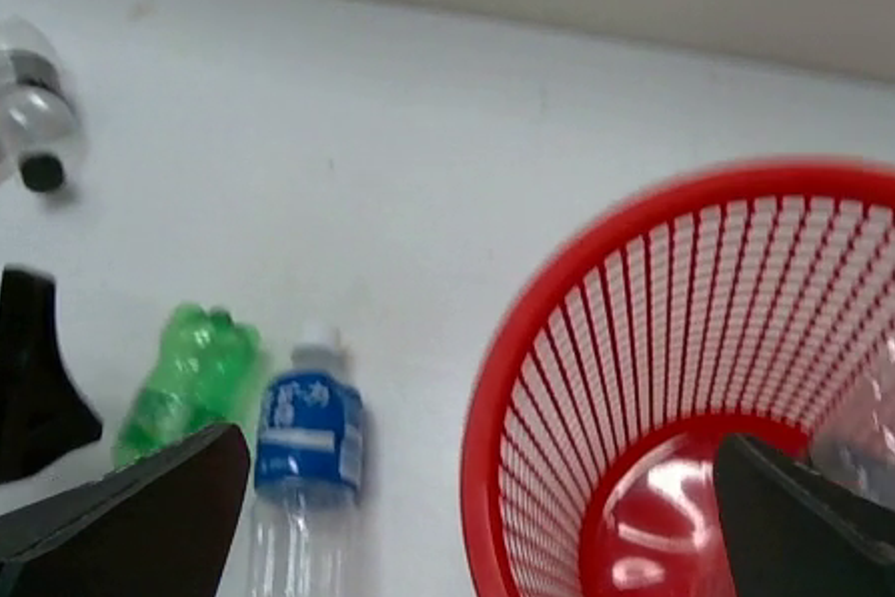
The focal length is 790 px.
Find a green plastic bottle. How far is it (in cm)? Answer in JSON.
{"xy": [201, 381], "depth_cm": 51.3}
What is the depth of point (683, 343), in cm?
41.0
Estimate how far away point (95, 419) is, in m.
0.427
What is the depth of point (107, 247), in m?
0.608
